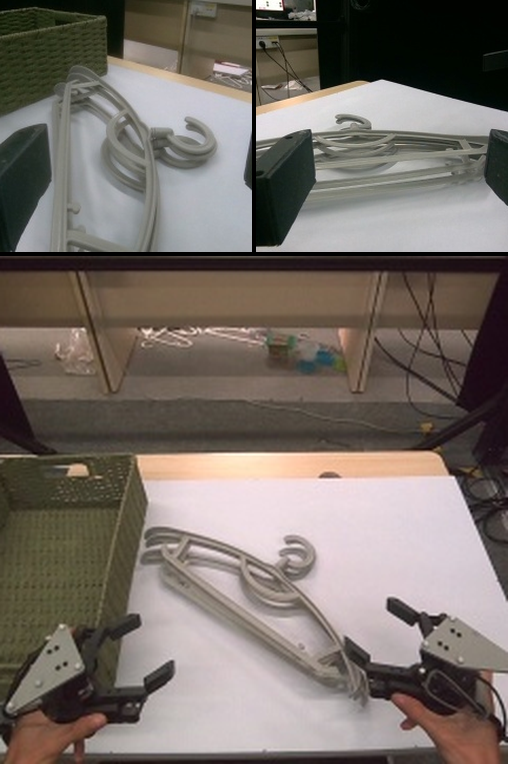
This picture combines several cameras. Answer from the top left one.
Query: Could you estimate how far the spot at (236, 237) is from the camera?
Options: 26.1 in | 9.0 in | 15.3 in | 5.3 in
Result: 9.0 in
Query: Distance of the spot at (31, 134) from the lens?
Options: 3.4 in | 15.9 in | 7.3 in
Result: 3.4 in
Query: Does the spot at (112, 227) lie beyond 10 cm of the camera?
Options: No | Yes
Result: Yes
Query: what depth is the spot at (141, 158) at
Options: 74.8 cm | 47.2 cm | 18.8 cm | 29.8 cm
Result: 29.8 cm
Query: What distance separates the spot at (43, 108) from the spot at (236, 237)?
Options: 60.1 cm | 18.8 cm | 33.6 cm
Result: 33.6 cm
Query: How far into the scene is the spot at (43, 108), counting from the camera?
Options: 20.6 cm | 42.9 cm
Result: 42.9 cm
